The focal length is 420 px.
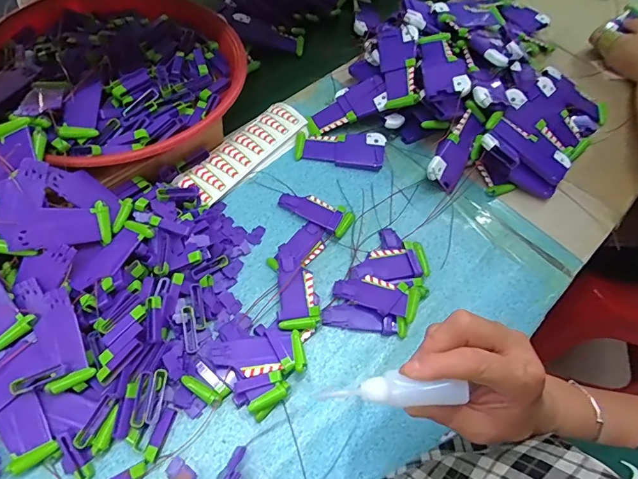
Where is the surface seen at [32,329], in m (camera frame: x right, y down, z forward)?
(-0.261, 0.082, 0.362)

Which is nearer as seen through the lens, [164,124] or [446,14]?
[164,124]

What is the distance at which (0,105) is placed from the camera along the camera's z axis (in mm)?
421

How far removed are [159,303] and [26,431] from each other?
0.497 ft

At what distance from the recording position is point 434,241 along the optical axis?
0.518 meters

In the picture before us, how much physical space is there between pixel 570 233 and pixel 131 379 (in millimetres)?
603

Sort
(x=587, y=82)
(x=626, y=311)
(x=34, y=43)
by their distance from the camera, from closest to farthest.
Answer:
(x=34, y=43) < (x=587, y=82) < (x=626, y=311)

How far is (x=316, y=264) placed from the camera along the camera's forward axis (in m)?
0.482

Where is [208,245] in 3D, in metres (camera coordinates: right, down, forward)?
(-0.122, 0.007, 0.449)

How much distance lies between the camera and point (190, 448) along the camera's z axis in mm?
371

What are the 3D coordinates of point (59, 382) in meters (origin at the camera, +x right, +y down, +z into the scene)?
(-0.229, 0.126, 0.350)

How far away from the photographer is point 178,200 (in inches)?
18.39

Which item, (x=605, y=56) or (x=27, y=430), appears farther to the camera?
(x=605, y=56)

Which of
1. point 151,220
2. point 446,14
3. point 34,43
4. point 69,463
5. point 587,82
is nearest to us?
point 69,463

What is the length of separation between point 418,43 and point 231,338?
45.7 cm

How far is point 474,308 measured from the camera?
0.488 metres

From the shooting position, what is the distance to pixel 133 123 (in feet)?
1.440

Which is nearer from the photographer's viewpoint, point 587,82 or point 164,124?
point 164,124

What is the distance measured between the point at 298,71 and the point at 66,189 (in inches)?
16.55

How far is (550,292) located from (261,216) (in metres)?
0.353

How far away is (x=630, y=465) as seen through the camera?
0.263 m

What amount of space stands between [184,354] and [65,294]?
4.93 inches

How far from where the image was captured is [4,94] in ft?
1.412
